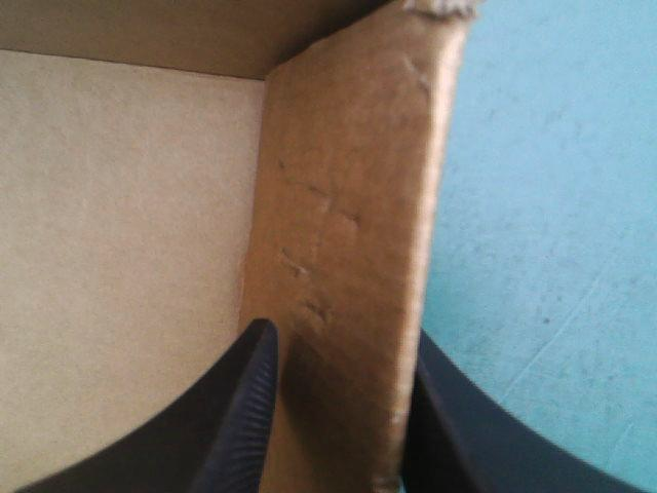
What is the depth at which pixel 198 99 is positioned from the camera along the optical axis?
18.8 cm

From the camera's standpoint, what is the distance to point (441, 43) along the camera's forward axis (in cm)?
8.6

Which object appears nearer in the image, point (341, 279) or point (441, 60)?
point (441, 60)

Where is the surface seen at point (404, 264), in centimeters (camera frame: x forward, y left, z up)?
(9.0, -1.4, -0.7)

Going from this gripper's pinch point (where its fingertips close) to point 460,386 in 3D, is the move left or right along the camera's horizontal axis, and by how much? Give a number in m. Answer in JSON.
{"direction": "right", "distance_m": 0.022}

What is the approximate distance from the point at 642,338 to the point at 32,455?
0.769ft

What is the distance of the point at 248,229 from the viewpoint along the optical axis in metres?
0.19

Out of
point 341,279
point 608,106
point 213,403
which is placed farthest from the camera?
point 608,106

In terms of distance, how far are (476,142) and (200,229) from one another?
0.11 m

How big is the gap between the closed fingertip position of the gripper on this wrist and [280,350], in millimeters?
22

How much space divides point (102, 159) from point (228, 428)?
146 millimetres

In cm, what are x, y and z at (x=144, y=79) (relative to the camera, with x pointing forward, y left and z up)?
(18.8, 6.7, 5.3)

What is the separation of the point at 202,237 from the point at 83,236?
0.148 ft

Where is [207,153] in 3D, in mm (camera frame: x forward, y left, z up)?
(189, 45, 26)

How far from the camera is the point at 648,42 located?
0.589 ft

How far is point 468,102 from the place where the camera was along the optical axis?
0.18 meters

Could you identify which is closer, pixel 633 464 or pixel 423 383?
pixel 423 383

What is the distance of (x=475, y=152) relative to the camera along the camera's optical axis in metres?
0.18

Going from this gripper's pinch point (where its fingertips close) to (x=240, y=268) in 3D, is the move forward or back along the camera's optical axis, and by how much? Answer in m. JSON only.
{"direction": "forward", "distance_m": 0.069}

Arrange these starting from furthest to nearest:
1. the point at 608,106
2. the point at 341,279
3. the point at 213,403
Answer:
the point at 608,106 → the point at 341,279 → the point at 213,403

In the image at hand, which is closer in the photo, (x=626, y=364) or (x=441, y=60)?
(x=441, y=60)

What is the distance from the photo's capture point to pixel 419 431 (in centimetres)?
9.0

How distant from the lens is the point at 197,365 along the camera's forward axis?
19.4 cm

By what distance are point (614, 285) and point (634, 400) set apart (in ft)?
0.14

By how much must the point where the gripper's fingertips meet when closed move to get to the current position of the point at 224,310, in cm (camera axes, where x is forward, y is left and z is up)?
(7.0, 4.0, -0.1)

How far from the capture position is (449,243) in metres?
0.19

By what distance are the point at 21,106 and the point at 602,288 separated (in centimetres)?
22.4
